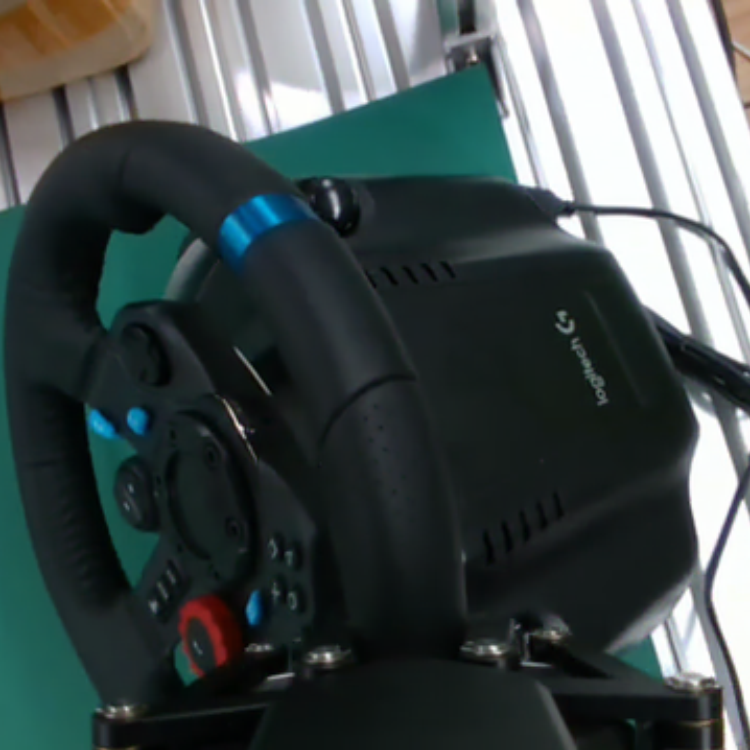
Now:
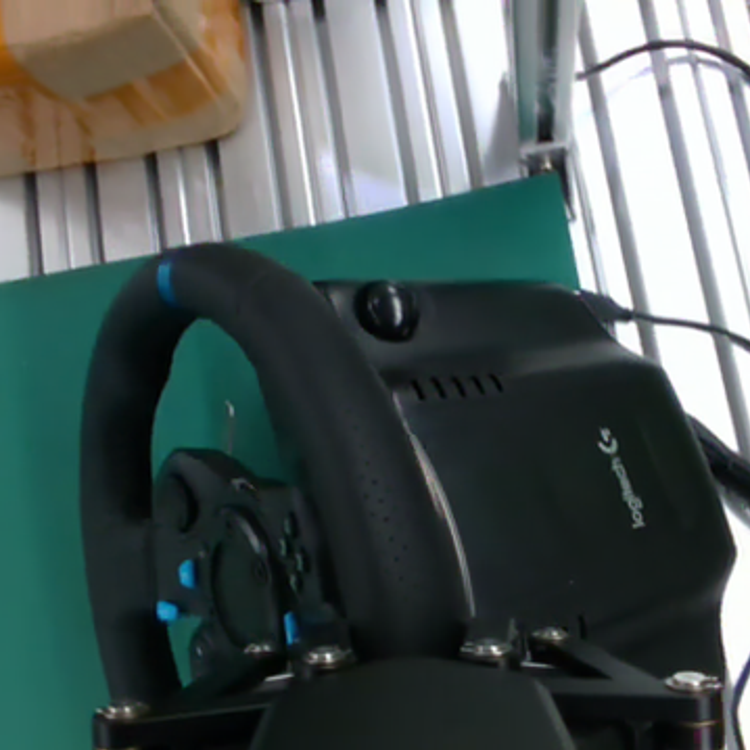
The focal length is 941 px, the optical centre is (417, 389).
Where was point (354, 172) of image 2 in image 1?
[273, 86]
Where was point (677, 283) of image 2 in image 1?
[618, 170]
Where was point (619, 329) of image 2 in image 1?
[562, 222]
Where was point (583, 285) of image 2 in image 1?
[521, 179]
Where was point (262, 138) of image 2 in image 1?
[174, 60]
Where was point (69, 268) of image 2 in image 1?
out of view
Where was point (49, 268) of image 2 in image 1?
out of view
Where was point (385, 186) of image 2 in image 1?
[307, 95]
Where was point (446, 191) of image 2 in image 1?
[371, 95]
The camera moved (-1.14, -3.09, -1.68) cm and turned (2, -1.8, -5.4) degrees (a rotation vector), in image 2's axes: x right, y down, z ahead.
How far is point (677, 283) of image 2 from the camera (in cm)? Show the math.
Same point in image 1: (618, 170)
Lens distortion: small
With the camera's turn undone = (618, 170) rotated by (-2, 1.8, 5.4) degrees = (666, 224)
Parallax in y = 224 − 283 = -59 px
Pixels from centre = 224 − 389 = -165 px
Depth = (focal length × move down − pixels from centre × move ahead) / parallax = (941 × (-3.09) − (-165) × (-1.68)) / (-59) = (-2907.69 − 277.2) / (-59) = -3184.89 / (-59) = 54.0 cm
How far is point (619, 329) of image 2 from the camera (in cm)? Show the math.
Same point in image 1: (562, 222)
Lens distortion: small
With the camera's turn undone = (562, 222) rotated by (-2, 1.8, 5.4) degrees = (605, 271)
Parallax in y = 271 − 329 = -58 px
Pixels from centre = 271 − 389 = -118 px
Depth = (focal length × move down − pixels from centre × move ahead) / parallax = (941 × (-3.09) − (-118) × (-1.68)) / (-58) = (-2907.69 − 198.24) / (-58) = -3105.93 / (-58) = 53.6 cm
